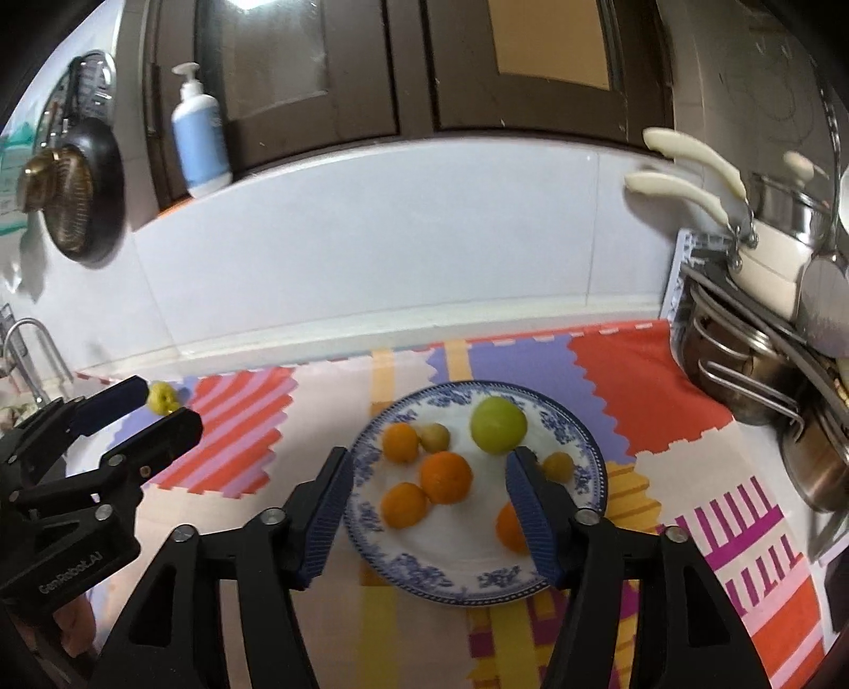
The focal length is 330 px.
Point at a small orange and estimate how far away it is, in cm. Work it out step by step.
Position in the image: (443, 475)
Opposite edges: (419, 477), (472, 477)
Size in the image = 472 - 419 = 53 px
Real size ≈ 3.9 cm
Depth = focal length * real size / size in the image = 330 * 3.9 / 53 = 24.3 cm
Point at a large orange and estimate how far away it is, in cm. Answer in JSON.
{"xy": [508, 527], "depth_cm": 19.5}
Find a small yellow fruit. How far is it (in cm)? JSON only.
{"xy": [558, 467], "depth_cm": 23.6}
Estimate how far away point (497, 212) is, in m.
0.315
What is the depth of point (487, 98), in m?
0.285
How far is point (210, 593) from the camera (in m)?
0.051
